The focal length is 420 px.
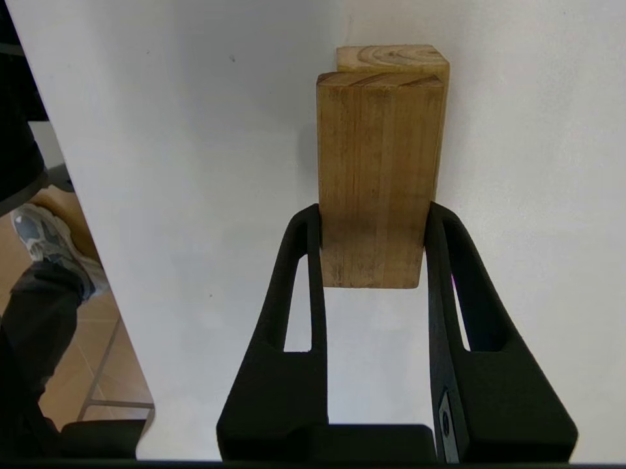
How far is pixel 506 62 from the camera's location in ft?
0.621

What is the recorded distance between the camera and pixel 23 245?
42.85 inches

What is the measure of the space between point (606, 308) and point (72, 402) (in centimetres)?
131.4

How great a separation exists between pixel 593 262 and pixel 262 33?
0.228 metres

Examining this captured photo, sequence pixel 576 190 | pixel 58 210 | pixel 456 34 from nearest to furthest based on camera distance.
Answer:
pixel 456 34 < pixel 576 190 < pixel 58 210

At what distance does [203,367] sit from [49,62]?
0.201 meters

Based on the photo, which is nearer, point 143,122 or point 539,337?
point 143,122

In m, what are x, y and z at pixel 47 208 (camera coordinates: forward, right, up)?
(1.078, -0.664, 0.066)

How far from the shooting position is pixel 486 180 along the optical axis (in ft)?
0.720

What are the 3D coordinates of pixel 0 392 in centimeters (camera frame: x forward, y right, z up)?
(23.0, -16.7, -8.5)

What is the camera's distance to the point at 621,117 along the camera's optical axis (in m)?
0.203

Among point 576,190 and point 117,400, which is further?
point 117,400

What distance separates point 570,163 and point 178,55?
0.660 ft

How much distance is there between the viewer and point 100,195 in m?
0.221

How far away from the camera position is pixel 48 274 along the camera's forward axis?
1074 millimetres

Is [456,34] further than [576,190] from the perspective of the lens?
No

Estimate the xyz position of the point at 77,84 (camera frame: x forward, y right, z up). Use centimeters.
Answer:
(19.3, -10.5, 6.8)

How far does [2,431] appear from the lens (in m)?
0.232

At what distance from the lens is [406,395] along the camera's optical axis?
0.981 feet

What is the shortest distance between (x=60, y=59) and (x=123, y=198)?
69 millimetres

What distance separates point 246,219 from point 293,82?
3.00 inches

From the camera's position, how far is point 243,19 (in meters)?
0.181

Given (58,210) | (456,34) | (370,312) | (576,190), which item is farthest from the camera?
(58,210)
